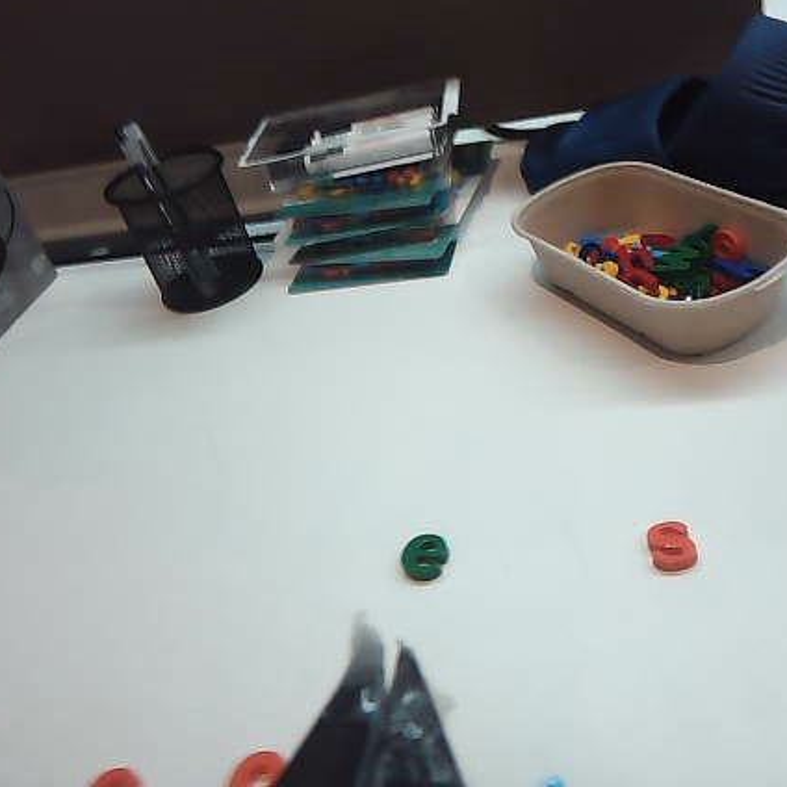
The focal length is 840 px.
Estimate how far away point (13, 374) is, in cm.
64.7
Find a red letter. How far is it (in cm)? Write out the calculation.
Location: (672, 542)
Edges: (664, 521), (679, 571)
Size in the image = √((679 − 664)² + (571 − 521)²) = 52 px
Actual size ≈ 2.4 cm
Distance from the camera = focal length × actual size ÷ size in the image = 840 × 2.4 ÷ 52 = 38.8 cm
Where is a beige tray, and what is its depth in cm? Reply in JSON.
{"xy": [752, 294], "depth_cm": 44.8}
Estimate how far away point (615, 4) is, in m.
0.692
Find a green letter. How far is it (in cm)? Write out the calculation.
Location: (427, 554)
Edges: (399, 558), (448, 558)
Size in the image = 448 − 399 = 49 px
Actual size ≈ 2.3 cm
Distance from the camera = focal length × actual size ÷ size in the image = 840 × 2.3 ÷ 49 = 39.4 cm
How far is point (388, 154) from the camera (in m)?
0.659
